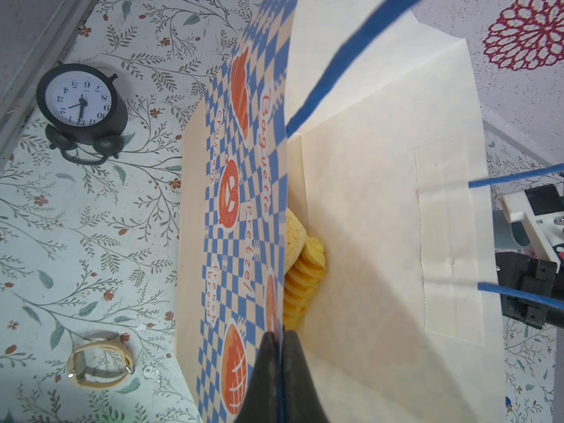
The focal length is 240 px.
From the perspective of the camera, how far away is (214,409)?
0.486 feet

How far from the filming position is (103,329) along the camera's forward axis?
1.013ft

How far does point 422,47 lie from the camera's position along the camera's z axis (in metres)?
0.186

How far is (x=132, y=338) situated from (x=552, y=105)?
0.908 m

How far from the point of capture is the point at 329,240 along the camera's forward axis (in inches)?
11.62

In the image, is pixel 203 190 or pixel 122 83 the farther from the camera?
pixel 122 83

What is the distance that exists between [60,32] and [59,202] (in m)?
0.244

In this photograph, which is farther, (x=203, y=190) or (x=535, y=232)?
(x=535, y=232)

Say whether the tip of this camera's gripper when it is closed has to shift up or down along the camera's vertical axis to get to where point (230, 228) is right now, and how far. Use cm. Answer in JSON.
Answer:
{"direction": "up", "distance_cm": 4.0}

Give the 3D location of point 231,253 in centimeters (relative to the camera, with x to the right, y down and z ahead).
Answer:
(-3.1, 2.4, 14.2)

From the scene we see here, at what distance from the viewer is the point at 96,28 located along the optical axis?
1.133ft

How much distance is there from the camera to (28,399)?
280mm

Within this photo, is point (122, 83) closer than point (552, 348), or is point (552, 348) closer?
point (122, 83)

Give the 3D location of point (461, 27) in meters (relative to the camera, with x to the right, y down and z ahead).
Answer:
(0.339, -0.324, 0.444)

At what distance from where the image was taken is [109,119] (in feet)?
1.003

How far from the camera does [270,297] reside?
9.3 centimetres

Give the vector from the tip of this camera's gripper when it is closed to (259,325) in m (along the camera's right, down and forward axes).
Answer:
(-0.009, -0.004, 0.008)

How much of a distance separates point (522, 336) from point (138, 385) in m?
0.766

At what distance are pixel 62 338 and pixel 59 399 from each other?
0.071 m

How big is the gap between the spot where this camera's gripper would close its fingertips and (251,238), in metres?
0.046

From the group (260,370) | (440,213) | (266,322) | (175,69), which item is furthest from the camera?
(175,69)

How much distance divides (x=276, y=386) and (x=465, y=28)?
0.630 meters

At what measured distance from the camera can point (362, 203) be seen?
26.3 cm

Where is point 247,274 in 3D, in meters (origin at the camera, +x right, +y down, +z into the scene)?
(-0.018, 0.030, 0.119)

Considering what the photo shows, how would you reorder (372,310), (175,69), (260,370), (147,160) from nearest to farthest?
(260,370)
(372,310)
(147,160)
(175,69)

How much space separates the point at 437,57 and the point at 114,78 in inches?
15.22

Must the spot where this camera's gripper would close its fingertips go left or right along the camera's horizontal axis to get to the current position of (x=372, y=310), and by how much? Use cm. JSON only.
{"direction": "right", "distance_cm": 9.2}
